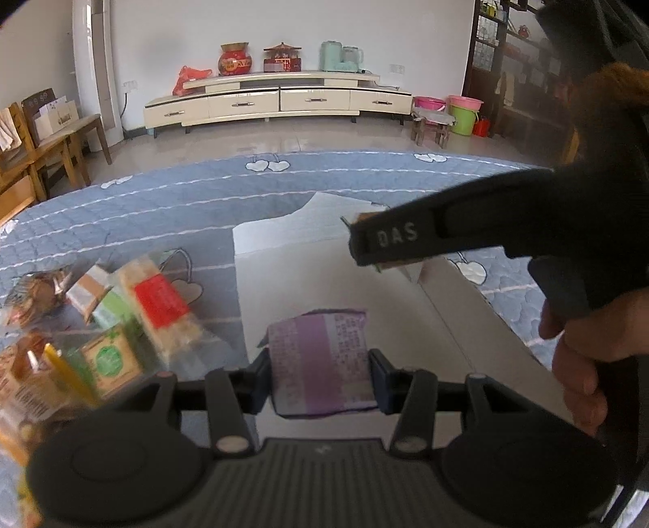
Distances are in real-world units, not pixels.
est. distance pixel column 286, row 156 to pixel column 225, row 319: 13.0 in.
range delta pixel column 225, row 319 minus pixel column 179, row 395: 5.9 in.
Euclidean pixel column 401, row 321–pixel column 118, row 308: 9.2 in.
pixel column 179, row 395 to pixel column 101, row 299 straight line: 8.2 in.
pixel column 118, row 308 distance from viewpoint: 8.2 in.
